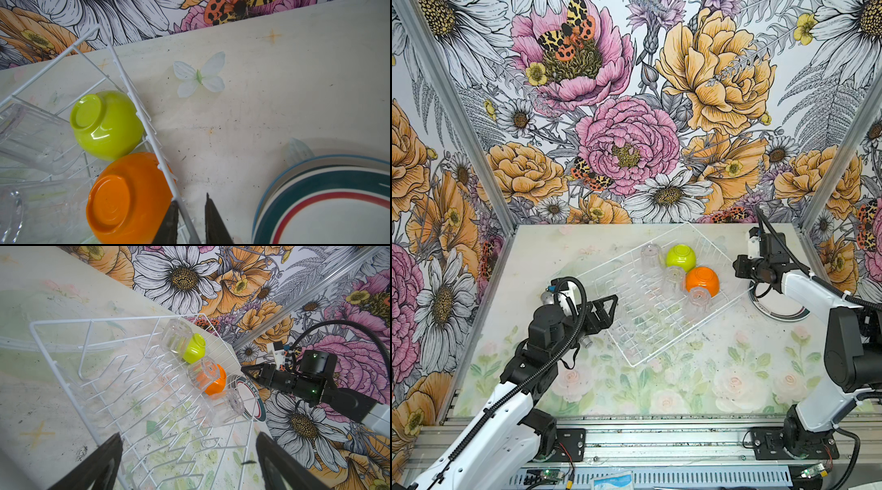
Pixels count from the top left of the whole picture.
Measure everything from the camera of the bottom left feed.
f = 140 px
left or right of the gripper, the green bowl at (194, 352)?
The green bowl at (194, 352) is positioned to the gripper's right.
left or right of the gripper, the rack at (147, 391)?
The rack at (147, 391) is positioned to the gripper's left.
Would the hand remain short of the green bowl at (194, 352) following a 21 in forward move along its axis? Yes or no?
no
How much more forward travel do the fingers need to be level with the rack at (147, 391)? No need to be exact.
The axial distance from the jaws to the rack at (147, 391) is 0.20 m.
